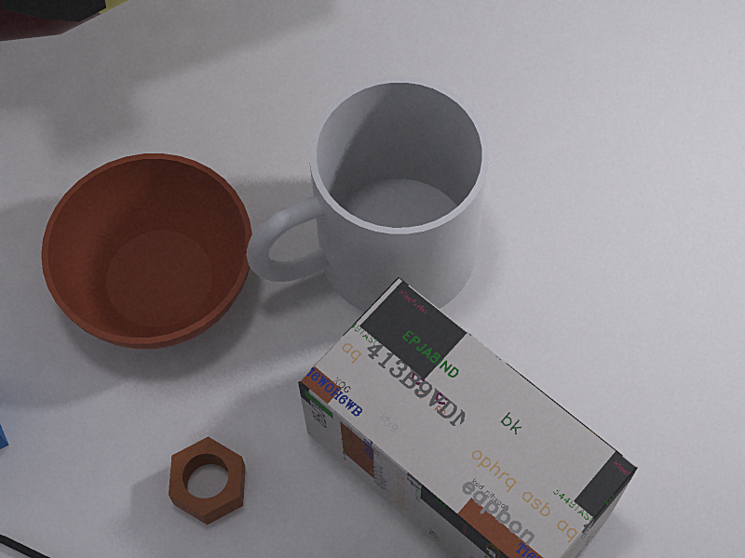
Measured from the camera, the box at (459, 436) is 22.6 inches away.
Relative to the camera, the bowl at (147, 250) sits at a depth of 27.1 inches.
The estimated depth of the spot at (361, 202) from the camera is 27.4 inches.
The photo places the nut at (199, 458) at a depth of 25.1 inches.
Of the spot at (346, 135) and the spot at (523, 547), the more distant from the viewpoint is the spot at (346, 135).
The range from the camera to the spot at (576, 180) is 27.7 inches.
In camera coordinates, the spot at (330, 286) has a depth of 26.9 inches.
